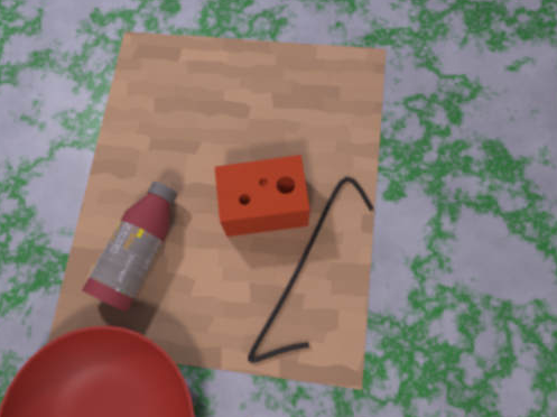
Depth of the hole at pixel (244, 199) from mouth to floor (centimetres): 1.4 cm
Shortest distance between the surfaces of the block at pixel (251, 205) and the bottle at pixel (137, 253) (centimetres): 4.6 cm
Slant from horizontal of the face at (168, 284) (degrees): 0°
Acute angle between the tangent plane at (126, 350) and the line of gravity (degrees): 48°
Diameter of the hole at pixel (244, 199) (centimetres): 1.2 cm
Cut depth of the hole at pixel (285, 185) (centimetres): 2.0 cm
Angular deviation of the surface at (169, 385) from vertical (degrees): 47°
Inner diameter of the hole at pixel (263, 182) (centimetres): 0.9 cm
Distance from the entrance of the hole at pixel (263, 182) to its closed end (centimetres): 0.5 cm
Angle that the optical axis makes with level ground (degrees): 71°
